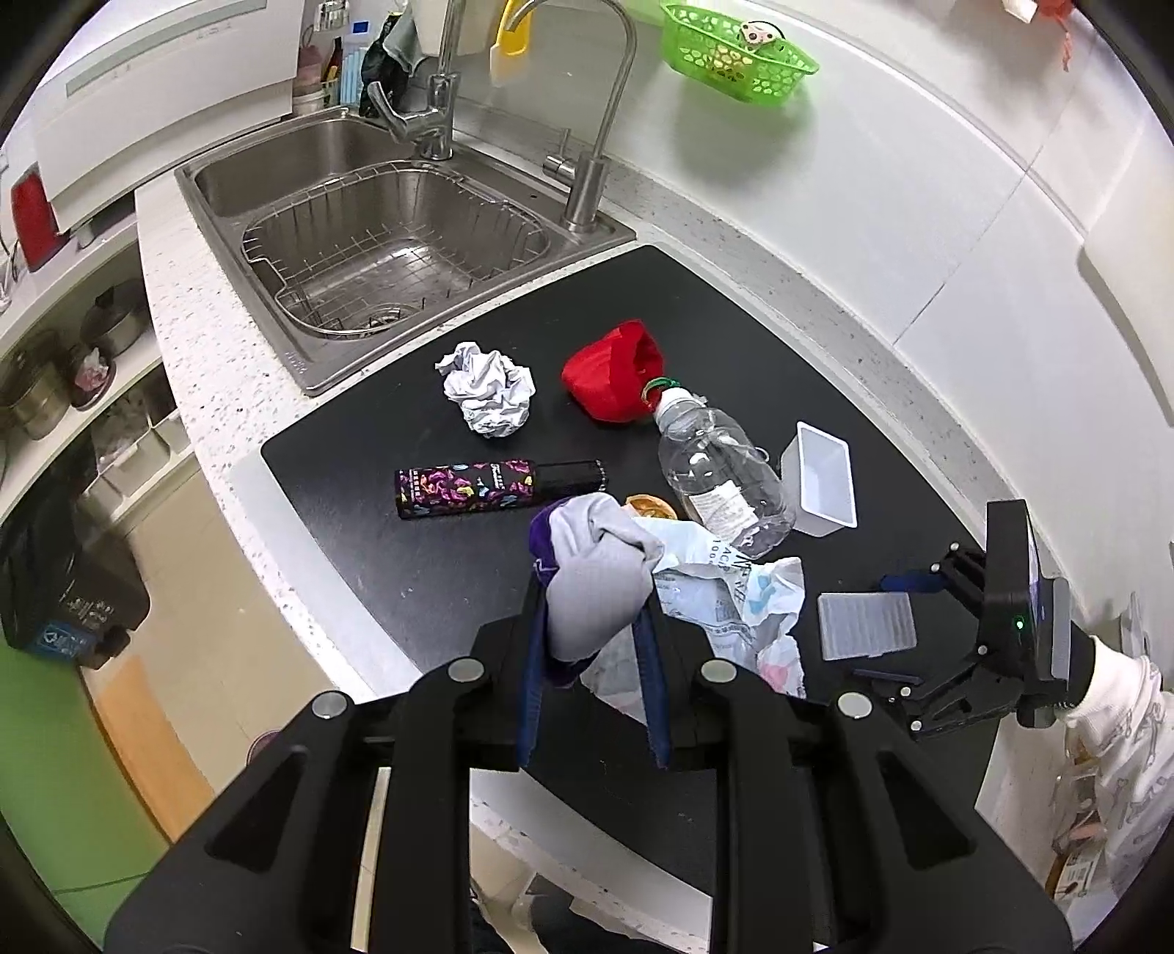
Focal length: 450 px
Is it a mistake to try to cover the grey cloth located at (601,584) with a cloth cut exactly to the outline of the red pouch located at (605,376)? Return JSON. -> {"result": "no"}
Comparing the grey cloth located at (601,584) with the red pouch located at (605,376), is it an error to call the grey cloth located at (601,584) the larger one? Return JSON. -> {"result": "yes"}
